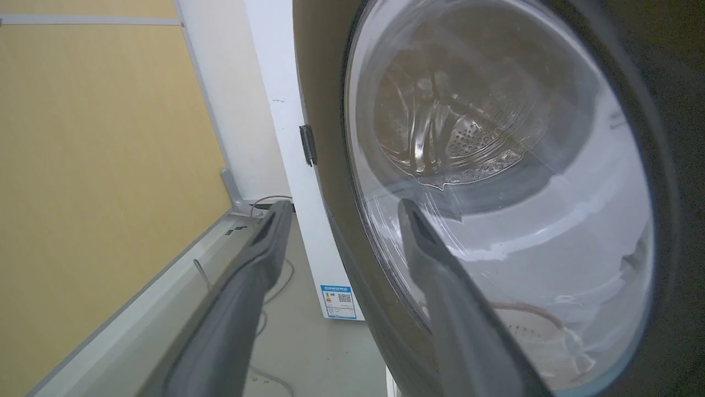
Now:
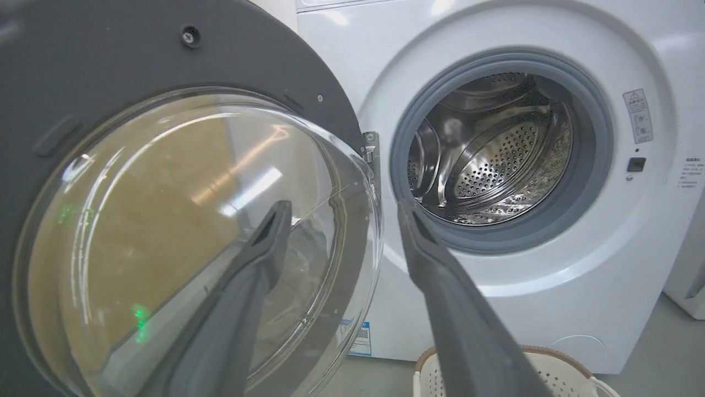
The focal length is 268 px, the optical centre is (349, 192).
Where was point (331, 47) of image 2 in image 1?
out of view
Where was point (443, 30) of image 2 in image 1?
out of view
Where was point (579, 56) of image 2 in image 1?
out of view
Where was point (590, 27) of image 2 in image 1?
out of view
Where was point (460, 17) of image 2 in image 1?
out of view
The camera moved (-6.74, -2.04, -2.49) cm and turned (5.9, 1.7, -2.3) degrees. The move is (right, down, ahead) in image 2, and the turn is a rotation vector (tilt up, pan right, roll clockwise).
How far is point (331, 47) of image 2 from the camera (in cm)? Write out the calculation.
Same point in image 1: out of view, so can't triangulate
Depth ≈ 38.9 cm
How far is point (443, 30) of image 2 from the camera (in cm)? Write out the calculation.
Same point in image 1: out of view, so can't triangulate
Depth ≈ 36.7 cm
